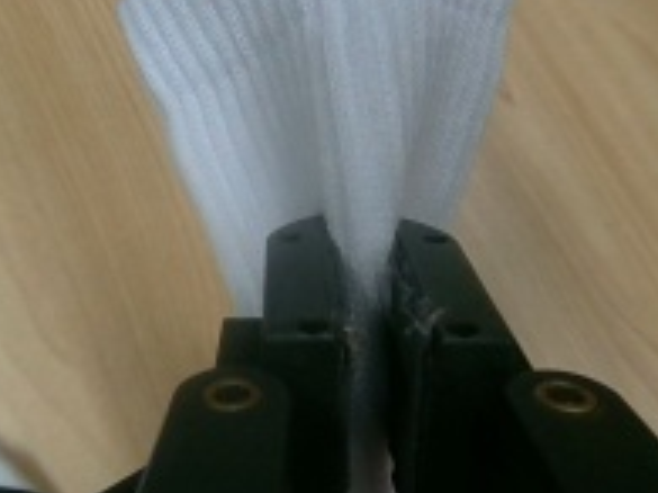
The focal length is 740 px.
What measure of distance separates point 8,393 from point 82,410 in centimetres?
2.1

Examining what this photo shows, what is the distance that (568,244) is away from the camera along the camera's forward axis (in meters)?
0.225

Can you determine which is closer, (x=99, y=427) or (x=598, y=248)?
(x=99, y=427)

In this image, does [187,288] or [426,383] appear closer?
[426,383]

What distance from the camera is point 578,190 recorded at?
23.0 centimetres

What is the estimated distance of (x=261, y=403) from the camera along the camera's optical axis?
0.071 metres

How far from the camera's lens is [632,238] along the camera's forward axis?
0.752ft

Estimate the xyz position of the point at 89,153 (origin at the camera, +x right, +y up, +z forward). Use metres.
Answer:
(-0.070, 0.027, 0.210)

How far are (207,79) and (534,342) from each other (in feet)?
0.428

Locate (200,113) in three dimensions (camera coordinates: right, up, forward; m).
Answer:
(-0.024, 0.025, 0.136)

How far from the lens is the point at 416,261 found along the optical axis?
0.095 metres

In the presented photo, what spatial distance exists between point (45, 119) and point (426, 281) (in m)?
0.159

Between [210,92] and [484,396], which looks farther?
[210,92]

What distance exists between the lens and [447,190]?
0.142 metres

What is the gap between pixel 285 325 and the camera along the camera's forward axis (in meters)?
0.080

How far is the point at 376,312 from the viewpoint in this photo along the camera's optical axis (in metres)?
0.099

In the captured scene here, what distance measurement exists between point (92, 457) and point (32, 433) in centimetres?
1.7

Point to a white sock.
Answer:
[349, 48]
